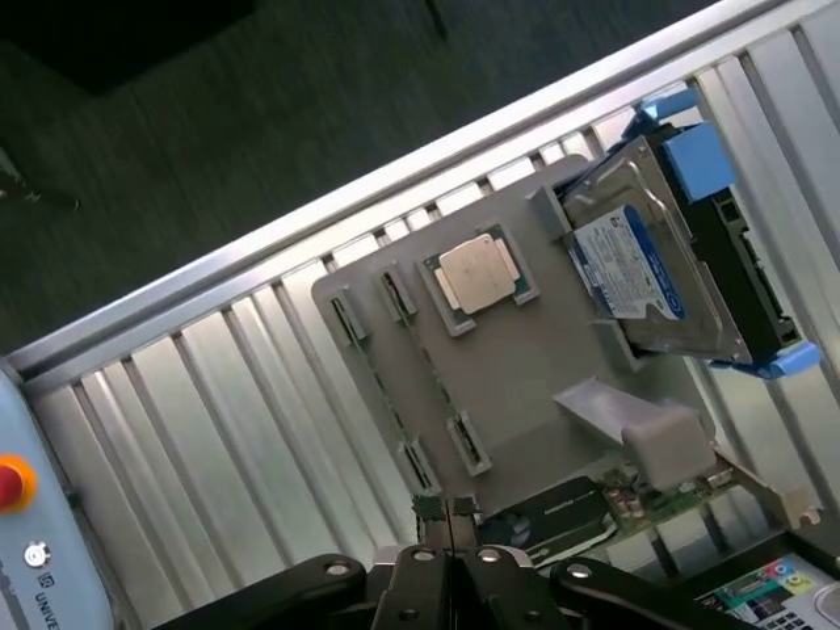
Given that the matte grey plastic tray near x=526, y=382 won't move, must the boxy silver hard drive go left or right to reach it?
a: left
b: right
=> a
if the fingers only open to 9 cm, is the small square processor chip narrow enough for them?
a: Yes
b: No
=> a
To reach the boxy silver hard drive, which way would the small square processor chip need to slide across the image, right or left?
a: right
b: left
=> a
